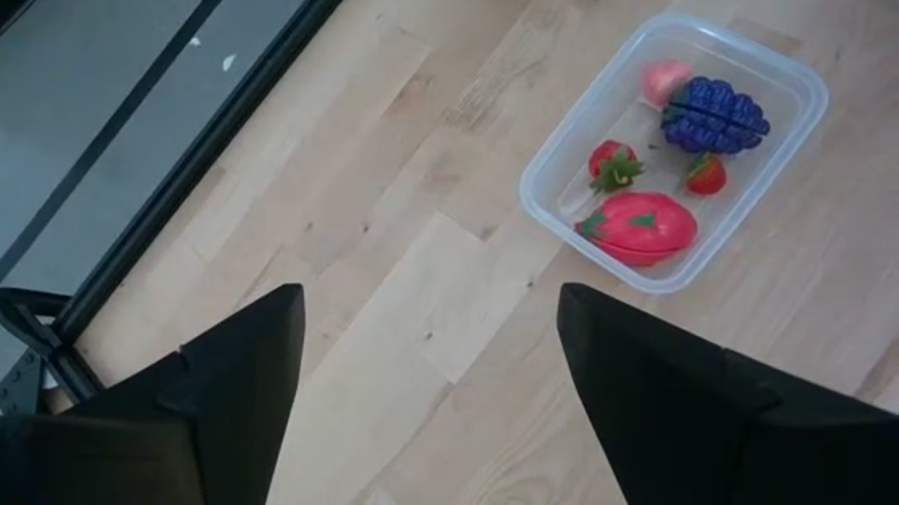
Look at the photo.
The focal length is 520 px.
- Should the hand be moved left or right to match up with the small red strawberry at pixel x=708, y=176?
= right
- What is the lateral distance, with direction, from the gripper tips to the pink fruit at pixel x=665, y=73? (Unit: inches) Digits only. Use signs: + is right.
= +7.2
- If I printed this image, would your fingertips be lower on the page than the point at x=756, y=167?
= yes
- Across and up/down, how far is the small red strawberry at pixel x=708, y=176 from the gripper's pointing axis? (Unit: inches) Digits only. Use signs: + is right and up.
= [+8.0, -1.4]
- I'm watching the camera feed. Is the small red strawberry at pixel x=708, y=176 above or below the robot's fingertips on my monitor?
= above
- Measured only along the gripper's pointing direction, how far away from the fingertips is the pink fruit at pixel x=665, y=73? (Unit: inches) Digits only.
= 11.1
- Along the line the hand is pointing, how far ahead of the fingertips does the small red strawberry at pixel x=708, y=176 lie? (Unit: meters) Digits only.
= 0.239
